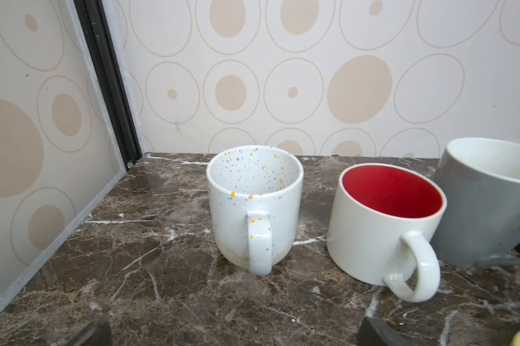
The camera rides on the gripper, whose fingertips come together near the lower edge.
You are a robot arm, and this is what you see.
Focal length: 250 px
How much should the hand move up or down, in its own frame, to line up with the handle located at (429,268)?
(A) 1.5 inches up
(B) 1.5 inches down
B
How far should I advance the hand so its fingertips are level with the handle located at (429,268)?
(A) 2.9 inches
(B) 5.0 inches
A
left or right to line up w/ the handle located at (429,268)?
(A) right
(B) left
A
